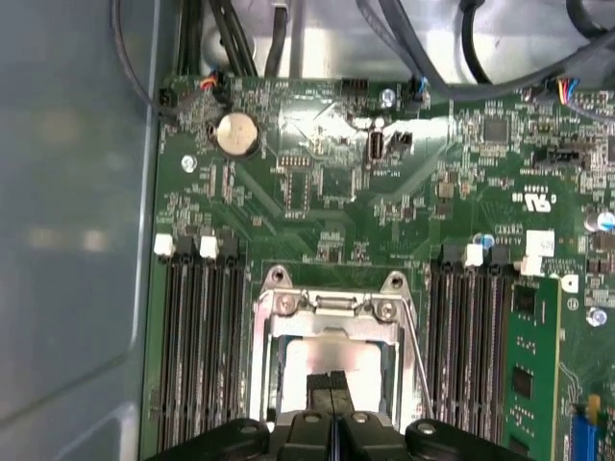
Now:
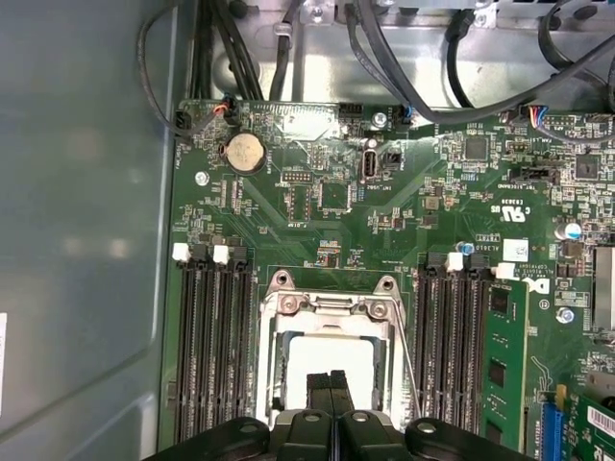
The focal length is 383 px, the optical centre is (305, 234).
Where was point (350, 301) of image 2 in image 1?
[354, 300]
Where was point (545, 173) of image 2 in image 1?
[575, 156]
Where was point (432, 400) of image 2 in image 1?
[447, 412]
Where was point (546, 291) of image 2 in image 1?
[575, 289]
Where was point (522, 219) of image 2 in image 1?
[547, 208]
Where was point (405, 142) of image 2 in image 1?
[415, 122]
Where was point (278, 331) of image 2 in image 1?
[273, 334]
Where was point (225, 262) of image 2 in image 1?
[213, 257]
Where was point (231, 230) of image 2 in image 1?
[221, 221]
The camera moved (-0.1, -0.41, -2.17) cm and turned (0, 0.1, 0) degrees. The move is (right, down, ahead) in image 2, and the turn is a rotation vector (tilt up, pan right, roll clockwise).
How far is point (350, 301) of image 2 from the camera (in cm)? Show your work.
In image 1: (354, 300)
Lens distortion: small
Without the rotation = (354, 300) rotated by (0, -0.1, 0) degrees = (353, 300)
Disparity in x = 353 − 350 = 3 px, too small to triangulate
Depth ≈ 19.6 cm
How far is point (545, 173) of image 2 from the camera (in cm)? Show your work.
In image 1: (575, 156)
Lens distortion: small
Without the rotation = (575, 156) rotated by (0, -0.1, 0) degrees = (574, 156)
Disparity in x = 574 − 545 = 29 px
Pixels from centre = 574 − 305 = 269 px
Depth = (focal length × move right − pixels from centre × move ahead) / disparity = (383 × (-0.1) − 269 × (-2.17)) / 29 = (-38.3 − (-583.73)) / 29 = 545.43 / 29 = 18.8 cm
